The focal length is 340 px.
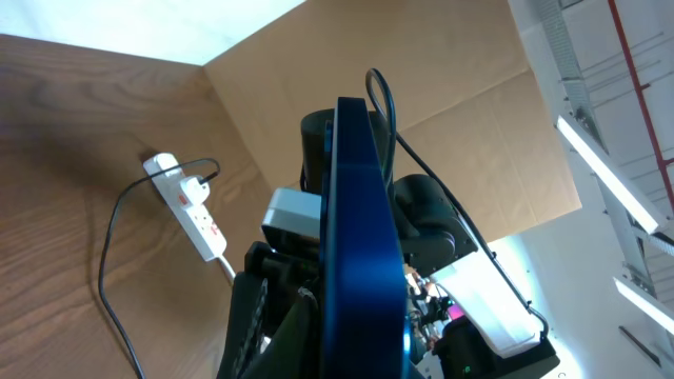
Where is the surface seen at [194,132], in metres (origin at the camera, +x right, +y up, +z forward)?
(-0.327, 0.130, 0.767)

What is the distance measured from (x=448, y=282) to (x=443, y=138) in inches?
25.96

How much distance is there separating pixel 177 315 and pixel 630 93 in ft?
11.645

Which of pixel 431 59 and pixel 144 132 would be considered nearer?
pixel 144 132

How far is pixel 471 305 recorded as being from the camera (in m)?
0.342

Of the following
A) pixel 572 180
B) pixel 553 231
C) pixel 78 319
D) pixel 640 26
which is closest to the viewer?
pixel 78 319

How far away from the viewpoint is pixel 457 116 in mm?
890

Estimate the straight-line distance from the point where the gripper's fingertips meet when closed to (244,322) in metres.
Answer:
0.119

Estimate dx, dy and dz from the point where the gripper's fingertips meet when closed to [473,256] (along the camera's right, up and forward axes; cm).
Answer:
(11.9, -2.5, 20.8)

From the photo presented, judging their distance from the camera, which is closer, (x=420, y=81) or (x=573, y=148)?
(x=420, y=81)

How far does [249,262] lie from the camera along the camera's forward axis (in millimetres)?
225

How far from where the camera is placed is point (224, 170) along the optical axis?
82.0cm

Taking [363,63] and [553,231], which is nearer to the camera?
[363,63]

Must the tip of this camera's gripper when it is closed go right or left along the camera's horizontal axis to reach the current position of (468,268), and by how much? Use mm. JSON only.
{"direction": "right", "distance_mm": 117}

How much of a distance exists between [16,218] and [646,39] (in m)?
3.693

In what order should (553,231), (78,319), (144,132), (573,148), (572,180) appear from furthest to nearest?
(553,231) → (573,148) → (572,180) → (144,132) → (78,319)

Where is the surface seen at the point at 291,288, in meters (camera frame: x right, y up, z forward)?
(-0.031, -0.063, 0.218)

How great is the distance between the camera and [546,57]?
311.0cm

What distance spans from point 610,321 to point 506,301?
470.6 centimetres

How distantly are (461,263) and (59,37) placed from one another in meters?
0.633

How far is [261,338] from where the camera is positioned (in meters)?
0.224

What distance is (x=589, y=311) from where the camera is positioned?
12.485 ft

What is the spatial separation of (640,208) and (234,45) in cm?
328.7

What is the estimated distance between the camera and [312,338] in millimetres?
72

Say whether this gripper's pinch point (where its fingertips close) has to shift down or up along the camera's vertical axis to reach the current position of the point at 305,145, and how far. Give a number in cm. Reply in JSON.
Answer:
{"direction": "up", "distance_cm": 6.7}

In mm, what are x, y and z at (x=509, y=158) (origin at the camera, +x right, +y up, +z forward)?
(453, 84, 912)

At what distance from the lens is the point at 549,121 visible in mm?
873
